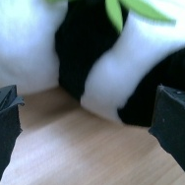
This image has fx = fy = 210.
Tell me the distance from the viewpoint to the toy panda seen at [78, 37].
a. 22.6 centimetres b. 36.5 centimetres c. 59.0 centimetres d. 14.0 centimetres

d

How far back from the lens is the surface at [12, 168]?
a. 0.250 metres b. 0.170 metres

b

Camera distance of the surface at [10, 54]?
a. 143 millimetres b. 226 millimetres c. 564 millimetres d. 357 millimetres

a

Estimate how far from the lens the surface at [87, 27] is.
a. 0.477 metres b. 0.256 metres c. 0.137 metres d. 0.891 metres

c

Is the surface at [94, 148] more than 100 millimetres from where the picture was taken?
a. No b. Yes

b

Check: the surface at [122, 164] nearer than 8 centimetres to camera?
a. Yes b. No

b

